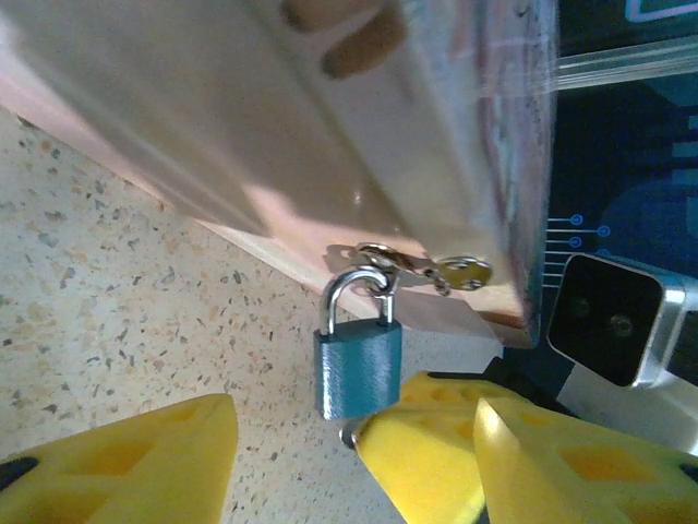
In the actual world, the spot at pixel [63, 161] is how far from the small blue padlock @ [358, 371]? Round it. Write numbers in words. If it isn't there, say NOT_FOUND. Three inches
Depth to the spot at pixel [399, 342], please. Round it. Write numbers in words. Five inches
